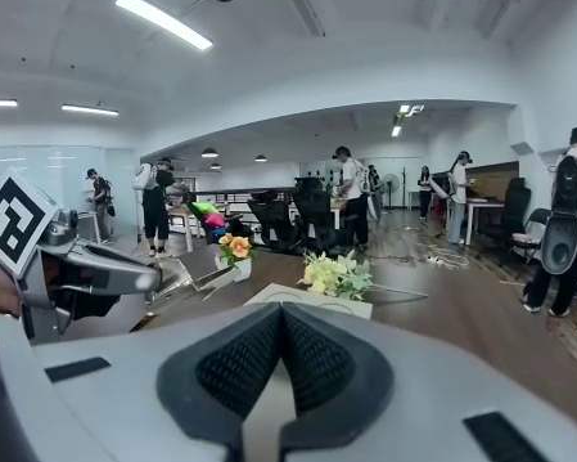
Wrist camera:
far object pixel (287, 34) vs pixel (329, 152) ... pixel (329, 152)
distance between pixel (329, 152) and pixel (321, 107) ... 2.11 metres
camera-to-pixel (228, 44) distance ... 2.29 metres
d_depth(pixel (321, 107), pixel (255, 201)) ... 0.31 metres
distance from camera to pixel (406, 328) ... 0.35 metres
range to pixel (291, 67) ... 2.37 metres
